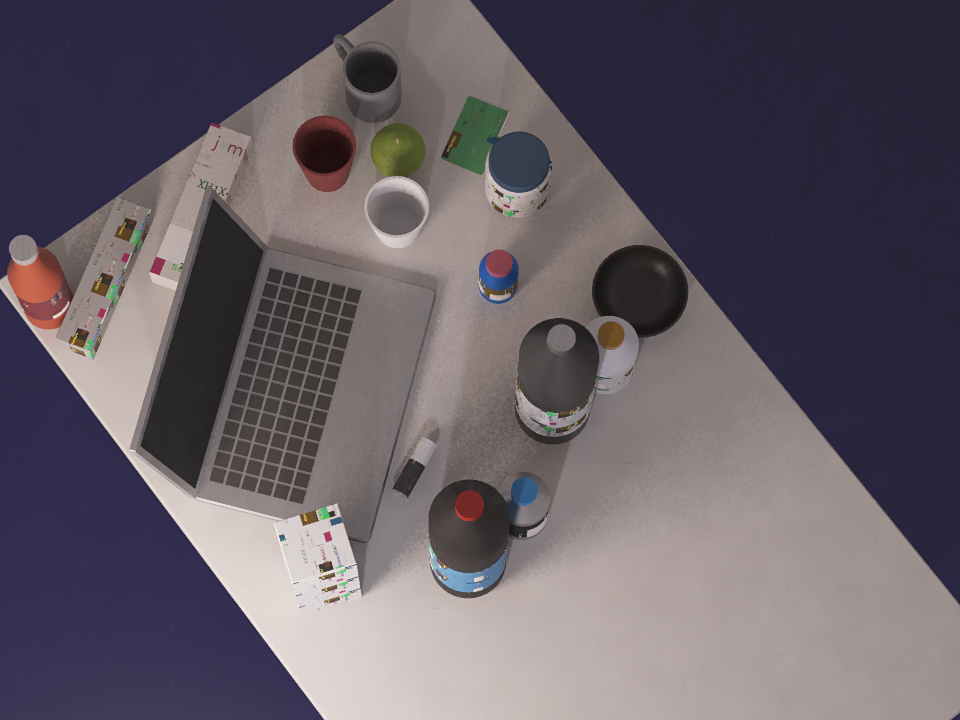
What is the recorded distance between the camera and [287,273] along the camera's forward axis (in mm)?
3605

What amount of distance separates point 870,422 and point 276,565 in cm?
128.8

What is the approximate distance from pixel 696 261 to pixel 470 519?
4.669ft

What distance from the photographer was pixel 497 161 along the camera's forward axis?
3.546m

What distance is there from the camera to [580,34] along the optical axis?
15.332 ft

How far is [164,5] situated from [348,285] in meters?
1.211

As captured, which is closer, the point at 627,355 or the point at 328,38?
the point at 627,355

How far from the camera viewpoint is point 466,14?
145.78 inches

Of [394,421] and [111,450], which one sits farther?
[111,450]

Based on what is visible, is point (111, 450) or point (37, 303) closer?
point (37, 303)

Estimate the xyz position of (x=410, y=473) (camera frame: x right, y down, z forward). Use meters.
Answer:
(-0.080, 0.130, 3.537)

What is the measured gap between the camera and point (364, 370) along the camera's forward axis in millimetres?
3577

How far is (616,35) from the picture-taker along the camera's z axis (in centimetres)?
467.3

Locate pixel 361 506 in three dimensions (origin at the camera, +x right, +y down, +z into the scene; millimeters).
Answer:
(-136, 168, 3536)

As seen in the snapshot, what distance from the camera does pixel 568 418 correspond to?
3.454m

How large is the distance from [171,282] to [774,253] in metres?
1.286

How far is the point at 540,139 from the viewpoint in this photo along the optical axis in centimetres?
366.3

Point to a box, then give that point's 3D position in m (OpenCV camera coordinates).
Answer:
[209,172], at (-0.317, -0.220, 3.607)
